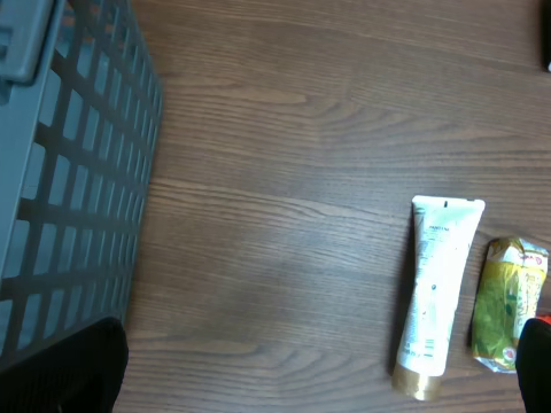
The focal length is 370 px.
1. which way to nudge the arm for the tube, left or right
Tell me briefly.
Right!
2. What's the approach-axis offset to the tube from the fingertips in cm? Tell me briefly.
Approx. 28.2 cm.
